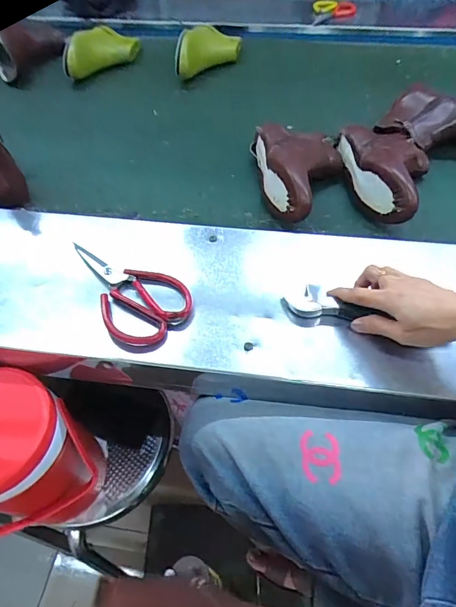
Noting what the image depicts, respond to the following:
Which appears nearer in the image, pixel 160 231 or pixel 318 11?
pixel 160 231

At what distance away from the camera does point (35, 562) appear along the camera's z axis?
3.256 feet

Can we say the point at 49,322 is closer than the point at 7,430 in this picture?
No

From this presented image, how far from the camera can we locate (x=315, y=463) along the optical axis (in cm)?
41.5

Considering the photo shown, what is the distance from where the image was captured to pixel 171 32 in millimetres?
988

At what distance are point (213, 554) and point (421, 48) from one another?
132.8 centimetres

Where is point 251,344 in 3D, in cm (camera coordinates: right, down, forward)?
(2.8, 4.7, 46.7)

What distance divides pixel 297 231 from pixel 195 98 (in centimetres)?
48.7

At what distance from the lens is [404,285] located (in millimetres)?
430

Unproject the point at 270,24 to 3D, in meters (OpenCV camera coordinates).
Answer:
(0.105, -0.687, 1.003)

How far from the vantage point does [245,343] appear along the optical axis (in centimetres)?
47.0

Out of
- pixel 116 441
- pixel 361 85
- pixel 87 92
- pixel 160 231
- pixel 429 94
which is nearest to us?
pixel 160 231

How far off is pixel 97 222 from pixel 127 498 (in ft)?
1.40

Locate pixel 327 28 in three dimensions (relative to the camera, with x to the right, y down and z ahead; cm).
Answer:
(24.9, -68.7, 101.7)

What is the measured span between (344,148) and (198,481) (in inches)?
22.15

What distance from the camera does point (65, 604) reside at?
37.13 inches

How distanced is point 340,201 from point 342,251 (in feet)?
0.41

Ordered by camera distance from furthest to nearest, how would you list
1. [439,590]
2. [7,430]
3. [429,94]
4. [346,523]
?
[429,94]
[7,430]
[346,523]
[439,590]

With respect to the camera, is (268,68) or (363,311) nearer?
(363,311)

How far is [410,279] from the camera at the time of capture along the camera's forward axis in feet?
1.43

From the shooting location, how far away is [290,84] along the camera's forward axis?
1116mm

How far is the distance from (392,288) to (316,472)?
207 mm

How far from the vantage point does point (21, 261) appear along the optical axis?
0.55 meters
